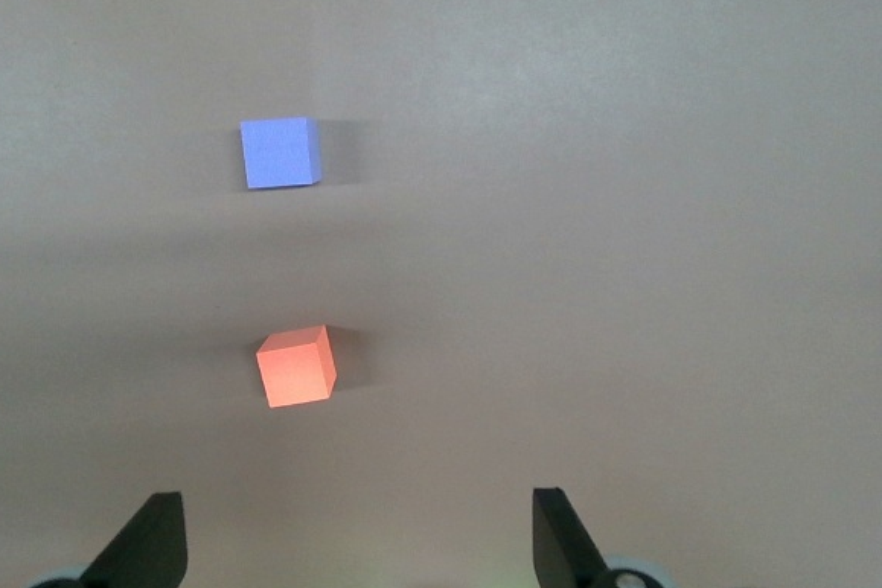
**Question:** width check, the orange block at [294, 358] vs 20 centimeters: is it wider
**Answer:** No

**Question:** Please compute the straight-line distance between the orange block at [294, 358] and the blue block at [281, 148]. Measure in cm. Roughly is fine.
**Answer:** The distance is about 20 centimeters.

